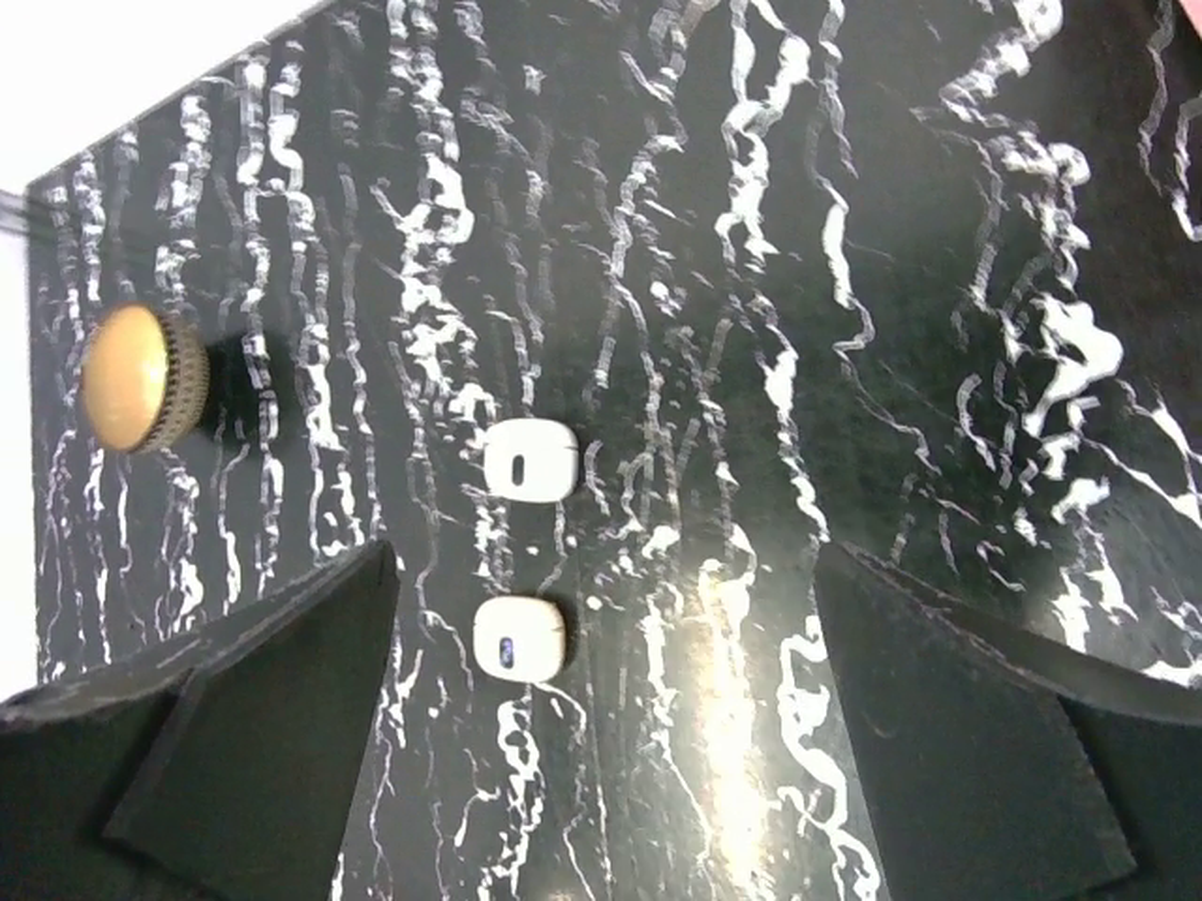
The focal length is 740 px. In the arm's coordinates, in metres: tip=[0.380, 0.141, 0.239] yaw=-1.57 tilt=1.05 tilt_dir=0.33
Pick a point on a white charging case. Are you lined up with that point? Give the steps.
White charging case: pixel (519, 633)
Where the gripper would land if it went straight down: (842, 538)
Gap right in the image ~ -0.168 m
Gap up in the image ~ -0.051 m
Image right, in the arm's axes = (cos(yaw), sin(yaw)) = (cos(-1.57), sin(-1.57)) = (0.001, -1.000)
Image up, in the arm's axes = (-sin(yaw), cos(yaw)) = (1.000, 0.001)
Move = gap right * image right + gap up * image up = -0.168 * (0.001, -1.000) + (-0.051) * (1.000, 0.001) = (-0.051, 0.168) m
Goal = tip + move = (0.380, 0.141) + (-0.051, 0.168) = (0.329, 0.309) m
Length of the move = sqrt((-0.051)**2 + 0.168**2) = 0.176 m
Lined up (within 0.02 m)? 0.176 >= 0.02, so no
